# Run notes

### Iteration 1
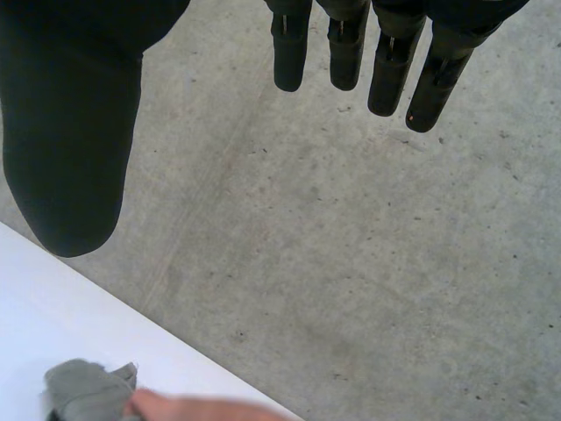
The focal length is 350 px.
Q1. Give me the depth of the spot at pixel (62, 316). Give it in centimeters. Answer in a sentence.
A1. The spot at pixel (62, 316) has a depth from the camera of 58.9 centimeters.

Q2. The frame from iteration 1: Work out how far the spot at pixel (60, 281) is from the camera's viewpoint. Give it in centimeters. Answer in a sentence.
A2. The distance from the camera to the spot at pixel (60, 281) is 68.7 centimeters.

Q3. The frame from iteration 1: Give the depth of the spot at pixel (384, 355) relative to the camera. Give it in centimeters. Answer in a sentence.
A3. The camera depth at the spot at pixel (384, 355) is 64.9 centimeters.


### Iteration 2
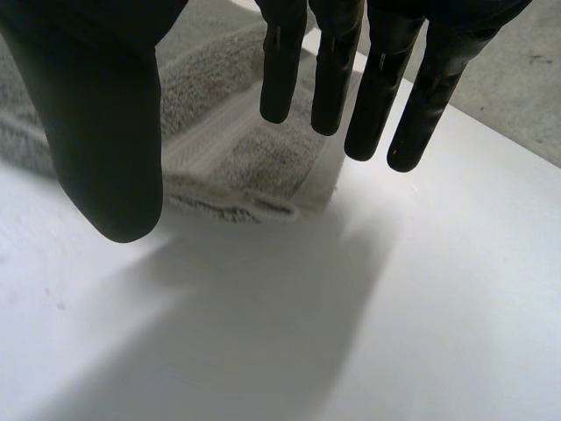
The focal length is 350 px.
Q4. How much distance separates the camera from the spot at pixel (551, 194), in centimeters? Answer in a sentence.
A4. From where the picture was taken, the spot at pixel (551, 194) is about 45.1 centimeters away.

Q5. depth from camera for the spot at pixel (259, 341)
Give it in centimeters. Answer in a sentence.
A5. Looking through the camera, the spot at pixel (259, 341) is about 23.4 centimeters away.

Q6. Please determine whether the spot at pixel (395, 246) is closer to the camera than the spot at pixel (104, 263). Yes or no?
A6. No


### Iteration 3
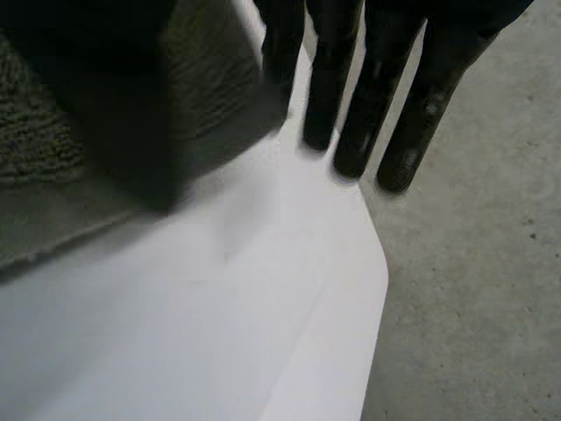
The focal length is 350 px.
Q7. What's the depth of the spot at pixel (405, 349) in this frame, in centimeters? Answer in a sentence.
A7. From the lens, the spot at pixel (405, 349) is about 64.0 centimeters away.

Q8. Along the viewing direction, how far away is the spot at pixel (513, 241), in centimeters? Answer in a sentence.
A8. From the viewpoint of this photo, the spot at pixel (513, 241) is 50.0 centimeters away.

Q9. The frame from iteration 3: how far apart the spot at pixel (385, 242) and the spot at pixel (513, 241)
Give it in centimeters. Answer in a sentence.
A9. A string stretched from the spot at pixel (385, 242) to the spot at pixel (513, 241) would measure 18.1 centimeters.

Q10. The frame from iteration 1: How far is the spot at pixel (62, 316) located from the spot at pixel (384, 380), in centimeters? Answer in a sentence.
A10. The segment joining the spot at pixel (62, 316) and the spot at pixel (384, 380) has a length of 59.1 centimeters.

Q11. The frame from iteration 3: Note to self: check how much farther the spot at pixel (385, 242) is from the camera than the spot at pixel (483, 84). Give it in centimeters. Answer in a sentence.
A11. With the spot at pixel (483, 84) set to zero depth, the spot at pixel (385, 242) sits at 12.6 centimeters.

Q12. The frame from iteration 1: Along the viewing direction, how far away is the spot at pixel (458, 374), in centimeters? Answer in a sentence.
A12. The spot at pixel (458, 374) has a depth from the camera of 62.7 centimeters.

